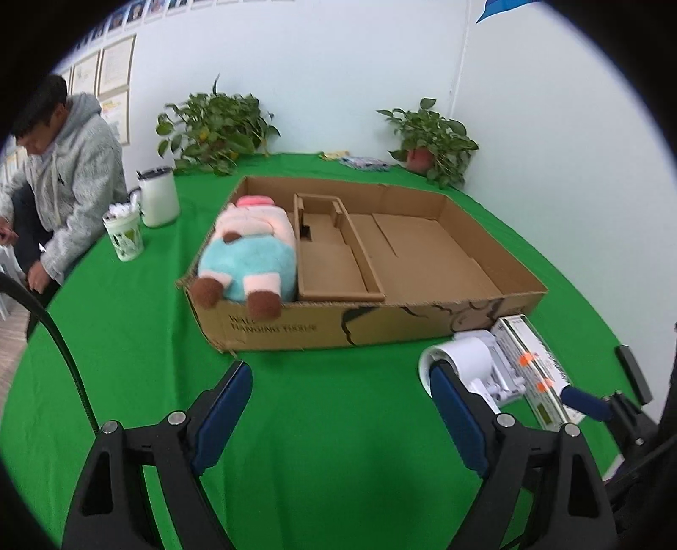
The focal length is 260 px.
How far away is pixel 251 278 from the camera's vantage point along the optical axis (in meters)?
0.188

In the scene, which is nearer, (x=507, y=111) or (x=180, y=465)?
(x=180, y=465)

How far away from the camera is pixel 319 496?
0.484 feet

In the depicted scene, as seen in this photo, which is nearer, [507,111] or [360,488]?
[360,488]

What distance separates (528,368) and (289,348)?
0.871 ft

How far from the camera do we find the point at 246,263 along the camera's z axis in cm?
19.5

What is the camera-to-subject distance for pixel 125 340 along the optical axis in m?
0.211

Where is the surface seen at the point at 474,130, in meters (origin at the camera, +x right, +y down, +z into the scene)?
(0.543, -0.662, 0.800)

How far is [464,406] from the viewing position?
0.249 feet

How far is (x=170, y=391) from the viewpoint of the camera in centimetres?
18.4

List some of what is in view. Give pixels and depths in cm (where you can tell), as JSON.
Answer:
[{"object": "green tabletop", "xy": [127, 339], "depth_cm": 21.3}, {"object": "cardboard box", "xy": [423, 326], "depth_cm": 25.7}, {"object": "white jug", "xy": [158, 197], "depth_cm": 36.2}, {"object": "patterned cup", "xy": [124, 237], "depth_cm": 28.4}, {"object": "grey hoodie", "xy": [72, 178]}]

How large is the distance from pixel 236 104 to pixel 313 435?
1.000 m

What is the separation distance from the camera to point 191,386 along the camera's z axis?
0.195 metres

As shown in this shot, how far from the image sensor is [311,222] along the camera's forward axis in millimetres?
398

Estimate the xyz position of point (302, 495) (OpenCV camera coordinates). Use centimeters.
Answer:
(-2.8, 14.6, 14.6)

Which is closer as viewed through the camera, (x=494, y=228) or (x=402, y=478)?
(x=402, y=478)

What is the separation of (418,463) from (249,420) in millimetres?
144

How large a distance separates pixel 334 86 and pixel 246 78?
0.367 metres
